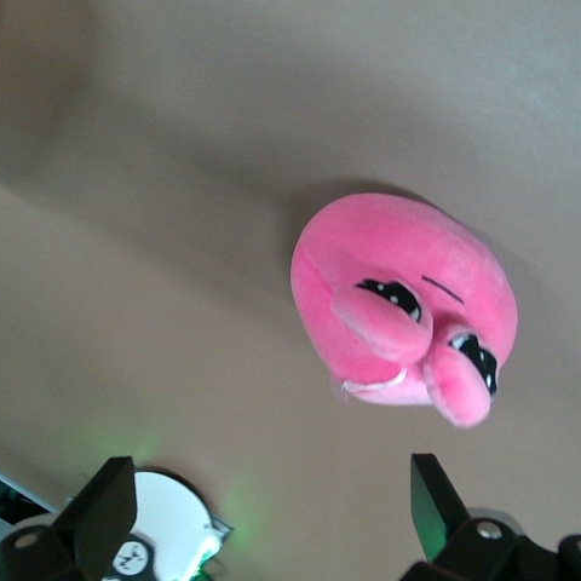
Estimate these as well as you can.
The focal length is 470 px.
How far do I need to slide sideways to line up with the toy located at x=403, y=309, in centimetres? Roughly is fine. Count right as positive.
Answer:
7
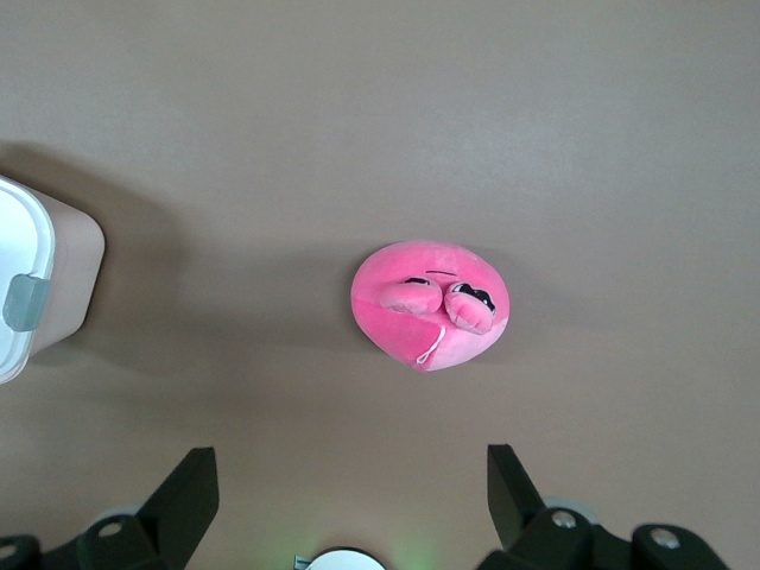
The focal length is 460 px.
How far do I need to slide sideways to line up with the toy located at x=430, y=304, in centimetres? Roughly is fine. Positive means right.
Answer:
6
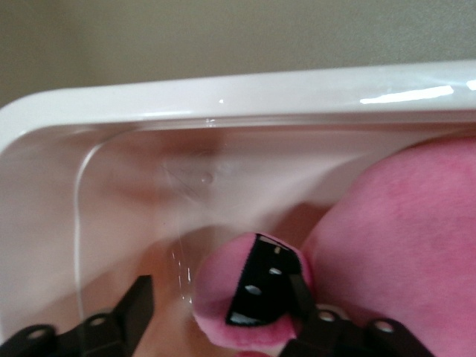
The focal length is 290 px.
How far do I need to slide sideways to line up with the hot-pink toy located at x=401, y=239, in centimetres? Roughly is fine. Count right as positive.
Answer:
8
